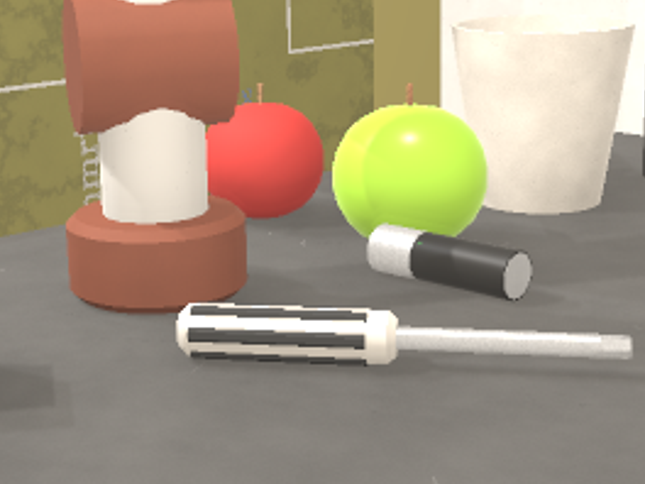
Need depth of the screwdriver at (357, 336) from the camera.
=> 47.0cm
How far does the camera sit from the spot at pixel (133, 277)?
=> 53.1cm
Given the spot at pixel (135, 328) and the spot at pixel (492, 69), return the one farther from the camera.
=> The spot at pixel (492, 69)
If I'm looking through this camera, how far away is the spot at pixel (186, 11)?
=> 52.6cm
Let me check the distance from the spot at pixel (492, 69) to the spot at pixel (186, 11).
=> 20.1cm
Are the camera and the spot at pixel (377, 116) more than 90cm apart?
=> No
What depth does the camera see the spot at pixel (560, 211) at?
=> 69.1cm
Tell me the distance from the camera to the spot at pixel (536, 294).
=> 56.0cm
